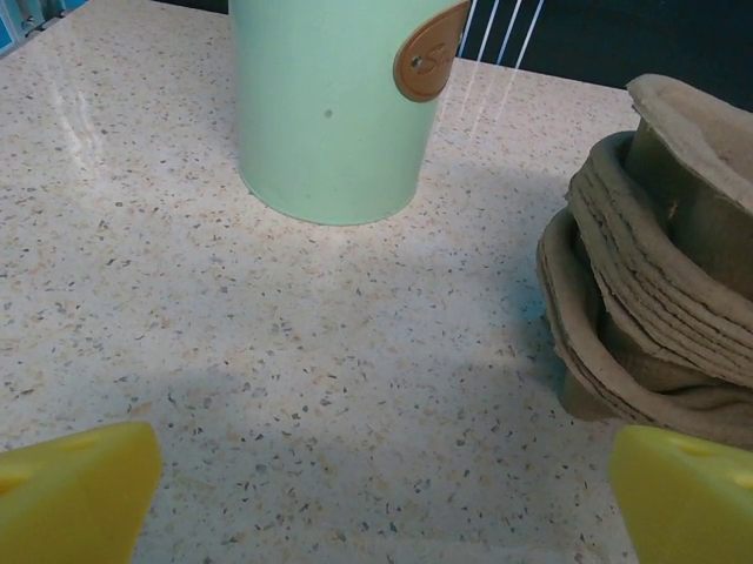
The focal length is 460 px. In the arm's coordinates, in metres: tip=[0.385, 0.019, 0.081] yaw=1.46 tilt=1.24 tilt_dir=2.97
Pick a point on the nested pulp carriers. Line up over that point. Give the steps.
Nested pulp carriers: pixel (659, 270)
Where the gripper would land: (343, 541)
Error right in the picture ~ 0.076 m
Error up in the picture ~ 0.051 m
Picture right, in the arm's axes = (cos(yaw), sin(yaw)) = (cos(1.46), sin(1.46)) = (0.111, 0.994)
Picture up, in the arm's axes = (-sin(yaw), cos(yaw)) = (-0.994, 0.111)
Move = error right * picture right + error up * picture up = 0.076 * (0.111, 0.994) + 0.051 * (-0.994, 0.111) = (-0.042, 0.081) m
New position = tip + move = (0.385, 0.019) + (-0.042, 0.081) = (0.343, 0.100) m
Length of the move = sqrt((-0.042)**2 + 0.081**2) = 0.091 m
Lined up before the move (within 0.02 m)? 0.091 >= 0.02, so no
